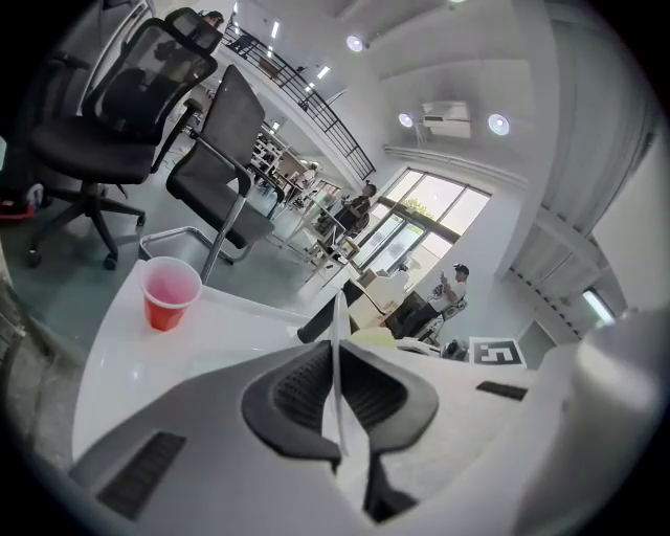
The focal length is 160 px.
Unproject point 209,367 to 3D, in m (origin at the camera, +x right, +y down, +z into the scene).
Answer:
(-0.167, 0.144, 0.160)

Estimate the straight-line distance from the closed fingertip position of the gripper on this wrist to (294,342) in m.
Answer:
0.256

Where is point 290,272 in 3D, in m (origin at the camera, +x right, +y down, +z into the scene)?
(-0.465, 0.109, 1.726)

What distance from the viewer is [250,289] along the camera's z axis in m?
1.064

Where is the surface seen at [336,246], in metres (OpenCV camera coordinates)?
(0.051, -0.194, 1.846)

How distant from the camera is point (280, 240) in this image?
218.2 centimetres

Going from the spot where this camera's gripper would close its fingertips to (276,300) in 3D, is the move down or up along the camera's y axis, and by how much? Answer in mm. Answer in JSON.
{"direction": "down", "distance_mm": 248}

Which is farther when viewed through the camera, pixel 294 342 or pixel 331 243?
pixel 331 243

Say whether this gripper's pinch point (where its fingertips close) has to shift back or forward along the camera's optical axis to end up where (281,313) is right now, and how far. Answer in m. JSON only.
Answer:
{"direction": "forward", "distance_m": 0.232}

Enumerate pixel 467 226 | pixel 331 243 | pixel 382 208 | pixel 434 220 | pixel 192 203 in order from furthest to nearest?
pixel 382 208 → pixel 434 220 → pixel 467 226 → pixel 331 243 → pixel 192 203

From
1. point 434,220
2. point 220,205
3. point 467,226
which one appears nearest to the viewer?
point 220,205

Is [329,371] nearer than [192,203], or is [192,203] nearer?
[329,371]

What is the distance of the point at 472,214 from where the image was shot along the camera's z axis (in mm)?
3217

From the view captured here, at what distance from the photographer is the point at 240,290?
0.978 meters

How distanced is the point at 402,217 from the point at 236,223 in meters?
5.001

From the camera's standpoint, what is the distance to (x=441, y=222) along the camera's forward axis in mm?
3753

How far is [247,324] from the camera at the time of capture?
264mm

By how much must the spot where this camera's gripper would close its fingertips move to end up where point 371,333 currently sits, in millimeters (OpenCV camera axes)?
(40, 33, 71)

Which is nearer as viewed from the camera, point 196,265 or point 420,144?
point 196,265

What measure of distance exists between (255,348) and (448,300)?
244.4 centimetres

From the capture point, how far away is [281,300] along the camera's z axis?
123.1 centimetres

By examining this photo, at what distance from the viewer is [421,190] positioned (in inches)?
178.83

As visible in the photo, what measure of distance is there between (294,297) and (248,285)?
45.7 centimetres

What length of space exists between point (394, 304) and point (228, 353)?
364 mm

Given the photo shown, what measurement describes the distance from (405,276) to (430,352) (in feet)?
0.733

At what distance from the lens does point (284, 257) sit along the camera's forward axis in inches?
75.05

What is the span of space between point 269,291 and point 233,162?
3.240 feet
